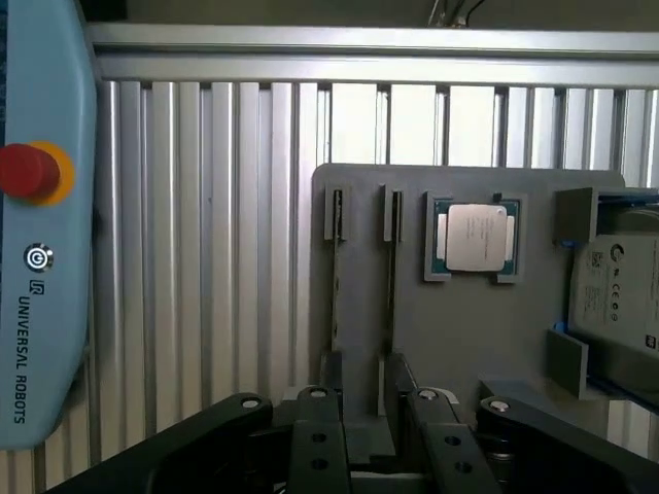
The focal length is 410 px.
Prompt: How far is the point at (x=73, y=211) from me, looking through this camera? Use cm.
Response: From where the picture was taken, the point at (x=73, y=211) is about 23.8 centimeters away.

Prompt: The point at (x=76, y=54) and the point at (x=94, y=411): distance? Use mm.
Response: The direct distance between the point at (x=76, y=54) and the point at (x=94, y=411) works out to 237 millimeters.

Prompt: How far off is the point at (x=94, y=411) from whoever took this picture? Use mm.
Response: The point at (x=94, y=411) has a depth from the camera of 286 millimeters.

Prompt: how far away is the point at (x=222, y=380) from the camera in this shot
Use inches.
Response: The z-distance from the camera to the point at (x=222, y=380) is 11.2 inches.

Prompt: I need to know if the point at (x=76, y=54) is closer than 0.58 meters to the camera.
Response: yes

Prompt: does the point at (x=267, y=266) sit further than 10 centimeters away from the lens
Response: yes

